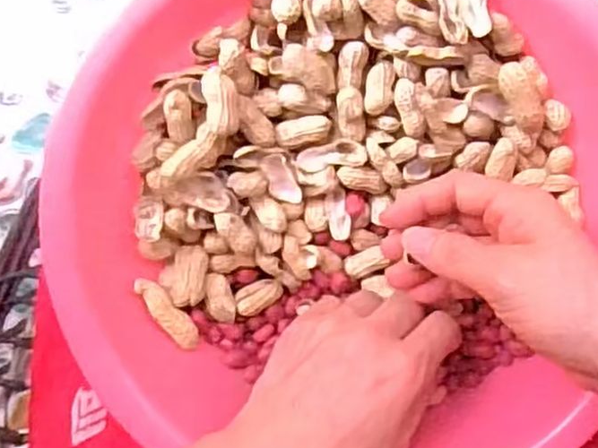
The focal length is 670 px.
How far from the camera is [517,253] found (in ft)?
0.845

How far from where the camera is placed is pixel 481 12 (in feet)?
0.948

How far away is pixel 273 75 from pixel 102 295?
0.124 meters

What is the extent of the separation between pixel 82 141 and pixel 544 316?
20.3cm

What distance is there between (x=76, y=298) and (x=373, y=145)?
14.7 cm

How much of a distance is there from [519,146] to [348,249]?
103mm

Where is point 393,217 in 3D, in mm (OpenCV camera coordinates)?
(44, -3, 301)

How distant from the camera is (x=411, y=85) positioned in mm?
313

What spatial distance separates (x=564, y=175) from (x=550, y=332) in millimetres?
102

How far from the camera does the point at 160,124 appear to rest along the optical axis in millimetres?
324

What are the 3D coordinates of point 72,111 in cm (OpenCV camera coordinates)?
(-9.0, -4.7, 30.0)

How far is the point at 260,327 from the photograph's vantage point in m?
0.358

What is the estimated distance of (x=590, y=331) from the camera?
23.8 cm

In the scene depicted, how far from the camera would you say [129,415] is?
0.307m

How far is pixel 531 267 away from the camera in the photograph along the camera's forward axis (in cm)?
25.0

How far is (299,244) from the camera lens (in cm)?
34.8

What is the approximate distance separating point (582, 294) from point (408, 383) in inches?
3.32

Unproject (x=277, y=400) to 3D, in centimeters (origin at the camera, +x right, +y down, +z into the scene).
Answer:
(-0.7, 7.3, 28.5)
